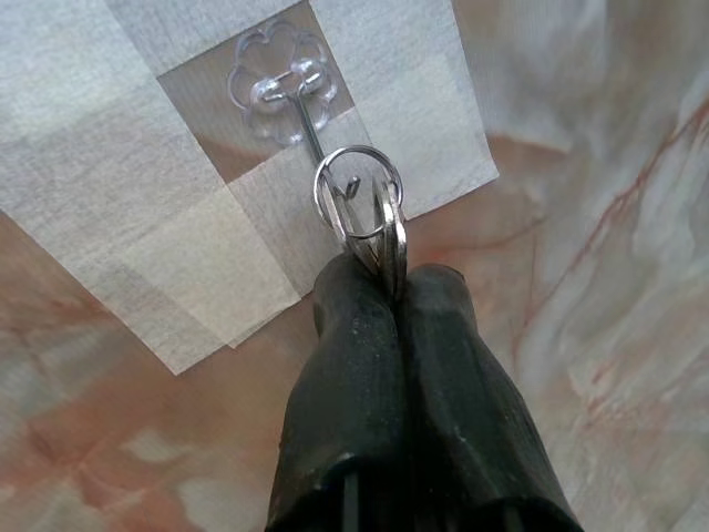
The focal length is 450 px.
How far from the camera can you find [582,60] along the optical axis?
131 millimetres

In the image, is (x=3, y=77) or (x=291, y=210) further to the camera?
(x=291, y=210)

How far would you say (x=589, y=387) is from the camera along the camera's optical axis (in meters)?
0.230

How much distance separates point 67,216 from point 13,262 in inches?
0.50

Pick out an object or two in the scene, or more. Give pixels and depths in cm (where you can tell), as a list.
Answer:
- keys [381, 238]: 10.0 cm
- key ring [357, 191]

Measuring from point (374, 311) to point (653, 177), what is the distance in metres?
0.155

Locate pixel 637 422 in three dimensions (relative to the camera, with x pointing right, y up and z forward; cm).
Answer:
(18.8, -10.6, 29.6)

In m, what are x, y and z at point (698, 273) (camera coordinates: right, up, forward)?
(0.191, -0.004, 0.246)

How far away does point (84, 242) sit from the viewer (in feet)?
0.286

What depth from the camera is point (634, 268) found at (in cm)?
20.1

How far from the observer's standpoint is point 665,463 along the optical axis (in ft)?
1.253

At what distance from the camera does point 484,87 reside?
117 millimetres

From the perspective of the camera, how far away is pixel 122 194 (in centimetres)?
8.7

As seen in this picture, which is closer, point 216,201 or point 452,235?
point 216,201

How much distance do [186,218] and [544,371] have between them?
0.548 feet

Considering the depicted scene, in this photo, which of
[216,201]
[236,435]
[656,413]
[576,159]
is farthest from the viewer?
[656,413]

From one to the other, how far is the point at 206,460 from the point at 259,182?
78 millimetres

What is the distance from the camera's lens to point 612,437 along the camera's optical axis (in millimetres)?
281
